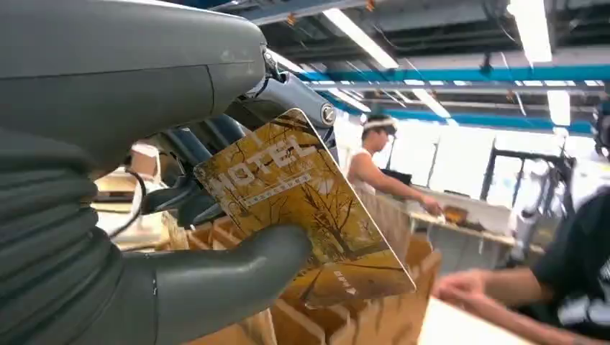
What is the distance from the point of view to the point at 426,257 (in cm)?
24.7

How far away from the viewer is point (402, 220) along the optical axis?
22.4 cm

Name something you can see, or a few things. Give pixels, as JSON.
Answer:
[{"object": "golden hotel card", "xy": [303, 194]}]

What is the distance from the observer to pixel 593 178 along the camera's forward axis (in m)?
1.382

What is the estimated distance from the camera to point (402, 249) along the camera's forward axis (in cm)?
22.5
